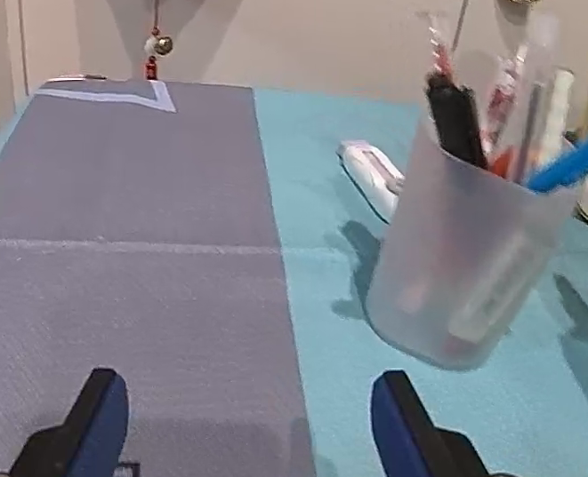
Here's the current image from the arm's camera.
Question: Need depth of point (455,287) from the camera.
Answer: The depth is 20.5 centimetres.

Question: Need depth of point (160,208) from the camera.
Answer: The depth is 28.5 centimetres.

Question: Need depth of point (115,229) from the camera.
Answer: The depth is 26.5 centimetres.

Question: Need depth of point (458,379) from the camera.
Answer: The depth is 22.6 centimetres.

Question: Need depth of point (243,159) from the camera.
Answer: The depth is 33.5 centimetres.

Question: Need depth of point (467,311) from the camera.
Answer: The depth is 20.9 centimetres.

